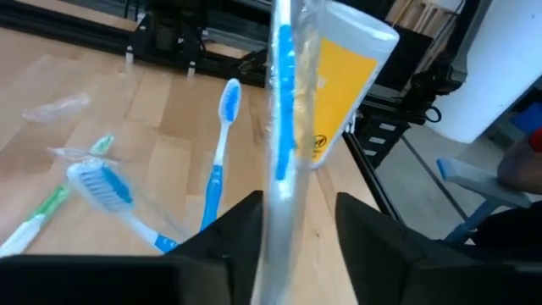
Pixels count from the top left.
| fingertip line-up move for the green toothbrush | Left 8.9 in; down 3.6 in |
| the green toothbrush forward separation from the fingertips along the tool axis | 3.5 in |
